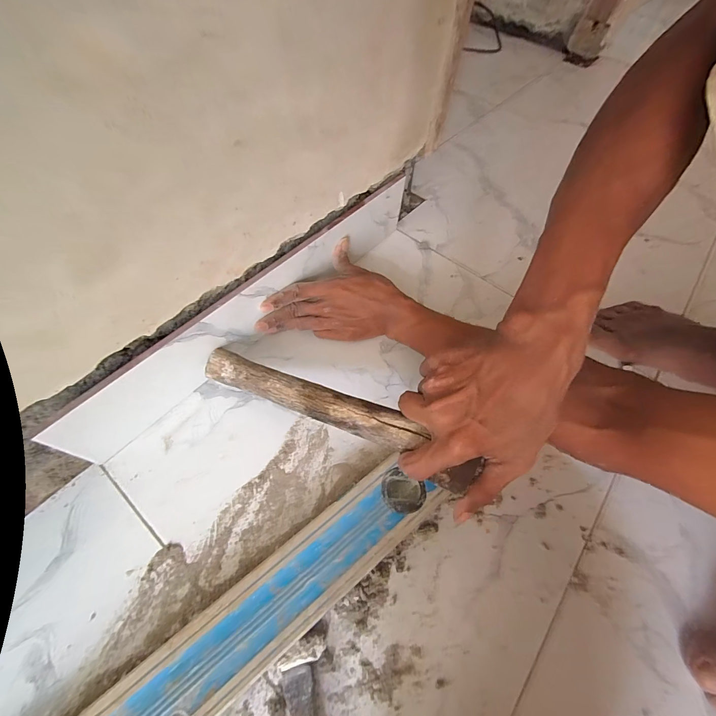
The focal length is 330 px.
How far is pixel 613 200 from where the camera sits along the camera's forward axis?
0.737 ft

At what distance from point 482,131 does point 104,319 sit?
2.508 feet

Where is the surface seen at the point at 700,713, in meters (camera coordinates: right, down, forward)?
(0.273, 0.283, 0.265)

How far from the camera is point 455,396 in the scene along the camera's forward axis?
23.0cm

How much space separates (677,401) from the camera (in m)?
0.206

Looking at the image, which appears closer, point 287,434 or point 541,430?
point 541,430

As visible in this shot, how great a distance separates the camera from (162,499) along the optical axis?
1.059 feet

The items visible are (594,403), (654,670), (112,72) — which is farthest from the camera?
(654,670)

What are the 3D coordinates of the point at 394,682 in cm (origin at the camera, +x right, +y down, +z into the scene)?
(2.9, 25.8, 26.6)

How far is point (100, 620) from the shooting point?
0.901 feet

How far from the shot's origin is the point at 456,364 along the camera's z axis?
0.242 metres

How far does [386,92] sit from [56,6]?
0.888ft

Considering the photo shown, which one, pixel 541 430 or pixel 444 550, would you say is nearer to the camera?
pixel 541 430

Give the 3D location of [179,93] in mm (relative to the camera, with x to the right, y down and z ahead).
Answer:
(-108, -160, 202)

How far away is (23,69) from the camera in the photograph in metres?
0.151

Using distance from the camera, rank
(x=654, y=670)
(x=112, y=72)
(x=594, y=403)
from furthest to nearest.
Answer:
(x=654, y=670) > (x=594, y=403) > (x=112, y=72)

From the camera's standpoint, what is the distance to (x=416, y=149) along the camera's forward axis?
44.3 centimetres

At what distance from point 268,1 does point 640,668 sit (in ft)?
1.856

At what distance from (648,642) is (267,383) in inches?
16.01

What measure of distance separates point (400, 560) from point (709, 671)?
0.254 meters

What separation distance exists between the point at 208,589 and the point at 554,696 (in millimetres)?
294

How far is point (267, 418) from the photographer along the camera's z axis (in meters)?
0.372

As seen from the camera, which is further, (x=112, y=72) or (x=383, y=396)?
(x=383, y=396)
